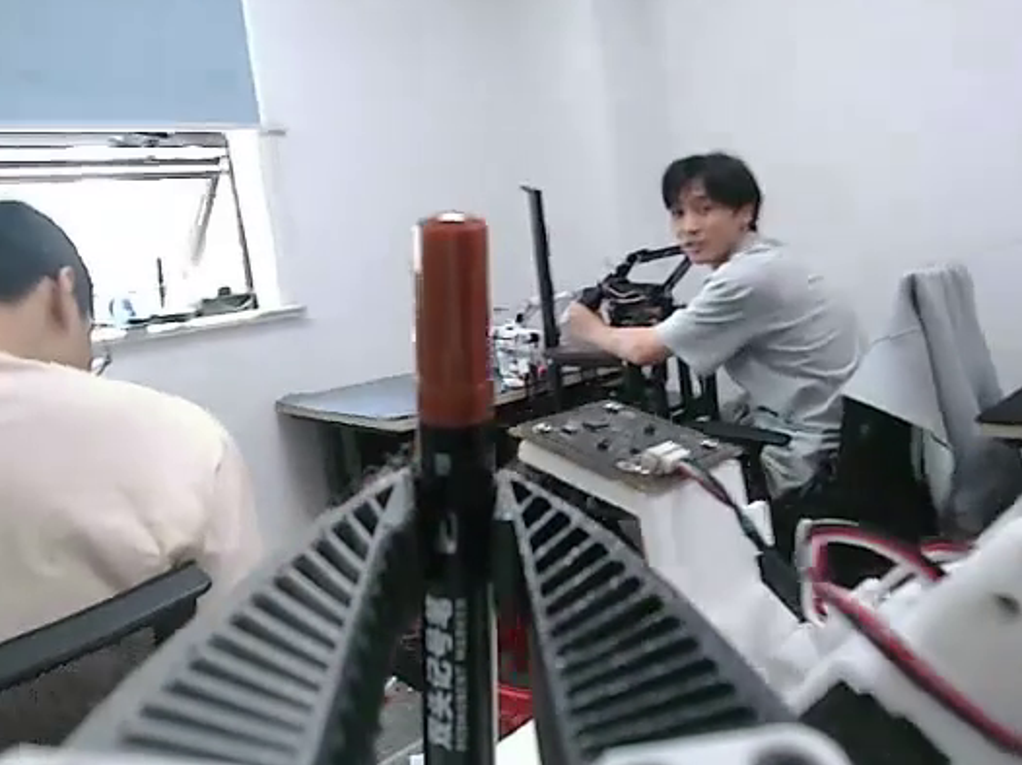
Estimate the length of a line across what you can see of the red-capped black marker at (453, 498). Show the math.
Real size ≈ 1.1 cm
Edge pixels: (418, 499), (494, 498)
Size in the image = √((494 - 418)² + (499 - 498)²) = 76 px
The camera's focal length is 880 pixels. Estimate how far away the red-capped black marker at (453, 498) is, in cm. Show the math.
Distance = focal length · real size / size in the image = 880 · 1.1 / 76 = 12.7 cm
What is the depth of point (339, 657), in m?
0.092
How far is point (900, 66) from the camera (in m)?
2.254
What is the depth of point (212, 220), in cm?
242.2
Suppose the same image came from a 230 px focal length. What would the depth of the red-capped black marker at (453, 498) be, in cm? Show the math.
Distance = focal length · real size / size in the image = 230 · 1.1 / 76 = 3.3 cm
